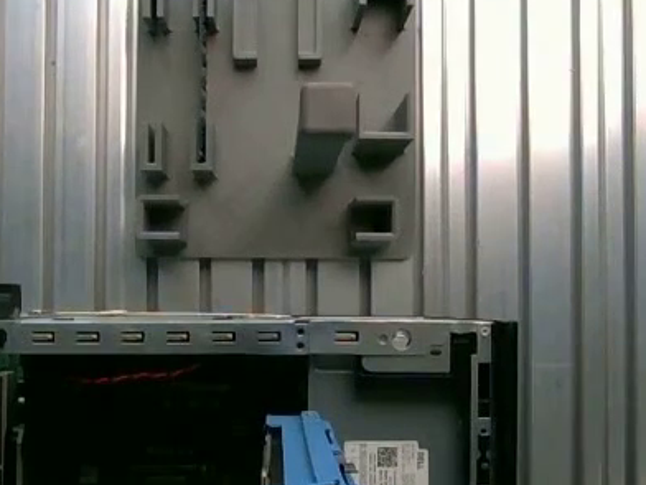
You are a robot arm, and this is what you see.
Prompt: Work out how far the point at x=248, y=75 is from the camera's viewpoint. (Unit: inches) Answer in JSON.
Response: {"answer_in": 19.2}

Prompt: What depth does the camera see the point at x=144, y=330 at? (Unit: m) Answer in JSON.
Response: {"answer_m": 0.307}

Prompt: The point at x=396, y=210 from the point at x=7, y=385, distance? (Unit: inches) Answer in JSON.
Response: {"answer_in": 11.7}

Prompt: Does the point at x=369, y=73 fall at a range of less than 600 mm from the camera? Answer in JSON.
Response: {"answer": true}

